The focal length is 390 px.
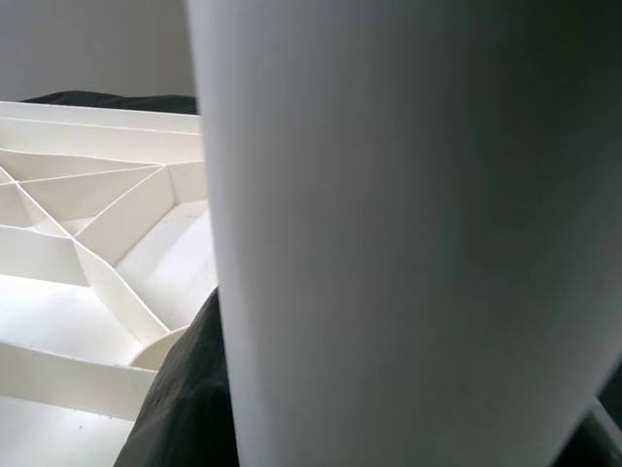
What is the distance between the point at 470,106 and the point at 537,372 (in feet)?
0.14

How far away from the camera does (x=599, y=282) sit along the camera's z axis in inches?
2.29

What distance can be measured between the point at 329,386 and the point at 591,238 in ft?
0.14

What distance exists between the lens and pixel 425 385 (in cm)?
6.0

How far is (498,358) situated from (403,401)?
0.051 ft

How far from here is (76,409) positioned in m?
0.15

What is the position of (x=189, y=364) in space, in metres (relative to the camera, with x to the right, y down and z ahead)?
(-0.020, 0.023, 0.066)

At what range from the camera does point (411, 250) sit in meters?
0.05

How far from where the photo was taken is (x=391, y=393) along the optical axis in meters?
0.06

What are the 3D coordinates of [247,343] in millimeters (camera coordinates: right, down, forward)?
(-11, 19, 66)

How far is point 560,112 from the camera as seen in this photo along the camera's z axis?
48mm

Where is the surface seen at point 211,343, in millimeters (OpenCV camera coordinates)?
(-18, 20, 69)

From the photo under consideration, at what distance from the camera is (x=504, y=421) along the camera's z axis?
63 mm

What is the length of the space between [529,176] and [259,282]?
0.04 meters

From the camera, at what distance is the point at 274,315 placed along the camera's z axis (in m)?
0.06

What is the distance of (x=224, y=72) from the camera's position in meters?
0.06

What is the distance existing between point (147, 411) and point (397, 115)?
61 mm

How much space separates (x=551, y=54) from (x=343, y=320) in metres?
0.04

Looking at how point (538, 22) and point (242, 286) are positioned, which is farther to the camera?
point (242, 286)
